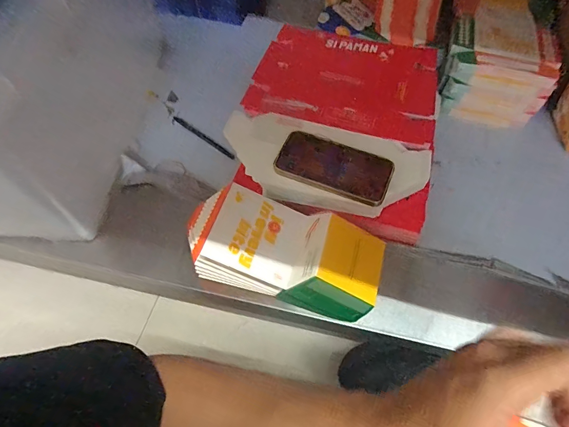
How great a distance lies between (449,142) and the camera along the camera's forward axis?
0.619 metres

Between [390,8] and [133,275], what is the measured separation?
25.56 inches

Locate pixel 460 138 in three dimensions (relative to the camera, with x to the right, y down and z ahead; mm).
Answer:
(315, -133, 630)

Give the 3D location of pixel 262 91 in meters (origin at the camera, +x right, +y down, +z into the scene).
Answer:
(-0.033, -0.194, 0.591)

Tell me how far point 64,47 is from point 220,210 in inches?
23.07

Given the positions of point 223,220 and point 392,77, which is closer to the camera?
point 223,220

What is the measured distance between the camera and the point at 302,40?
2.165 feet

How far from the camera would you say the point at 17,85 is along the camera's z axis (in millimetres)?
740

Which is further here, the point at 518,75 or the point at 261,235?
the point at 518,75

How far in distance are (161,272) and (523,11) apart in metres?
0.811

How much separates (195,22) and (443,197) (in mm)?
621

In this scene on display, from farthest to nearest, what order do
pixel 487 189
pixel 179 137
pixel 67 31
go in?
pixel 67 31 → pixel 179 137 → pixel 487 189

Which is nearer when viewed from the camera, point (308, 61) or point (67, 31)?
point (308, 61)

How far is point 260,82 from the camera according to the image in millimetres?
599

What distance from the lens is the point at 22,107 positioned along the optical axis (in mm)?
755

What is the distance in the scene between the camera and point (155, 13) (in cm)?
76.1

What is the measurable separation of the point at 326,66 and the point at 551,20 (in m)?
0.422

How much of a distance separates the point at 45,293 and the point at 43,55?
46.8cm

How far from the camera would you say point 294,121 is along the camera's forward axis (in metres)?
0.576

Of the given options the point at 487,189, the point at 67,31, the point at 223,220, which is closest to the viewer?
the point at 223,220

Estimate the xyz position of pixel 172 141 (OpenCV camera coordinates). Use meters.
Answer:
(-0.199, -0.130, 0.680)

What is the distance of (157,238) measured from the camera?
0.684m

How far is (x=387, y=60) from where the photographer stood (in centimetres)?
63.0
